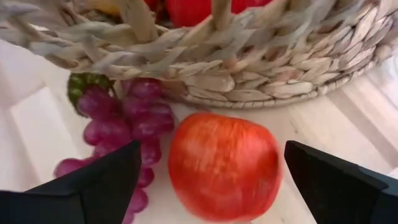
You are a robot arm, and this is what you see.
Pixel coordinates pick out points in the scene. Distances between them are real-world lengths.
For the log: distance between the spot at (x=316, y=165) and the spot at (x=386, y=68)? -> 17.8 centimeters
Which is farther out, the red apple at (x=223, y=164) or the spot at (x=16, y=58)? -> the spot at (x=16, y=58)
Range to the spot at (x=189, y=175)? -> 11.1 centimeters
